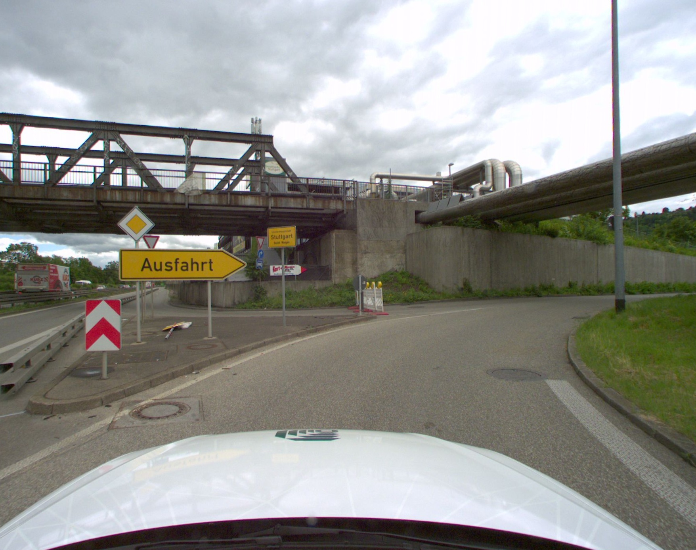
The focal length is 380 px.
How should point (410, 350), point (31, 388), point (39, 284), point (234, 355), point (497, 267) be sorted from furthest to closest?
point (39, 284), point (497, 267), point (410, 350), point (234, 355), point (31, 388)

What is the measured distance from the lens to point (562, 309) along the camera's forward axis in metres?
14.9

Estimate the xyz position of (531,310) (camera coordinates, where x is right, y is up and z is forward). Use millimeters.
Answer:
(6619, -1315, 15068)

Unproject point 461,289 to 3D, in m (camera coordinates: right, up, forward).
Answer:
(6.23, -0.83, 22.77)

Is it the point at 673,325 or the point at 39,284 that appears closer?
the point at 673,325

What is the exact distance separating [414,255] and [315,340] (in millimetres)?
17691

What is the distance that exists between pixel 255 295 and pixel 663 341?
19.5 metres

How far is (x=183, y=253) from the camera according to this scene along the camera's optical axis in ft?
29.7

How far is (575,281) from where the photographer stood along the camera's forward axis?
92.6 ft

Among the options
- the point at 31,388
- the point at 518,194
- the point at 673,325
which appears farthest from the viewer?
the point at 518,194

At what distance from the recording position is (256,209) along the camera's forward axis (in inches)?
985

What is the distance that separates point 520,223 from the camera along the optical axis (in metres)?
28.1

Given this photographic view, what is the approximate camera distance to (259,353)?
26.2 feet

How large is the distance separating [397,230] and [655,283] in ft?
70.3

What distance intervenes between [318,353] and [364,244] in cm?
1852

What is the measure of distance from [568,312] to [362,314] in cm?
686

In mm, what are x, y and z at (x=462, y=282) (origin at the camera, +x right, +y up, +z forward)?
(6702, -481, 24130)

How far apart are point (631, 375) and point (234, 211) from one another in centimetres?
2263

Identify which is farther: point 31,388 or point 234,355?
point 234,355

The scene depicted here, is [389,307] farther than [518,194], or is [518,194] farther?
[518,194]

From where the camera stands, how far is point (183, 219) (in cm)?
2419

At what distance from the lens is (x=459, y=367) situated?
22.9ft

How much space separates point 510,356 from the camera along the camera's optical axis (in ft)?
25.7
